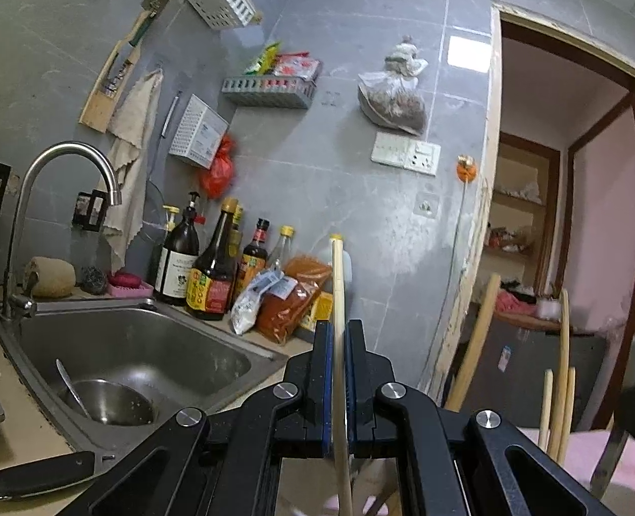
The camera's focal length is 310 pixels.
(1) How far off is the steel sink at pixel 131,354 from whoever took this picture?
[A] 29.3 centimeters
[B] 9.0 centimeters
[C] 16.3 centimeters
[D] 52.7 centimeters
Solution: [D]
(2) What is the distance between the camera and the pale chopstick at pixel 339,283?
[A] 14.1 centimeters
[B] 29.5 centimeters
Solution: [A]
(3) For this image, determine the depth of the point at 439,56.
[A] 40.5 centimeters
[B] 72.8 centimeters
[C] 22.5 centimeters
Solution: [B]
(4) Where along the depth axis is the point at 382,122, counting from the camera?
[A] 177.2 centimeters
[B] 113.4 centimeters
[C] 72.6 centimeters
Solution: [C]
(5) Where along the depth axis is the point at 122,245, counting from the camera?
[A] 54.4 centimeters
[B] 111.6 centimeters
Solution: [A]
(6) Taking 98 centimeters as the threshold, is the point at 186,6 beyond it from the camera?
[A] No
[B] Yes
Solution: [A]
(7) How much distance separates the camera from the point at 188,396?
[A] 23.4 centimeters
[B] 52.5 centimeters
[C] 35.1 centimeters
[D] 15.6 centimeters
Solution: [B]
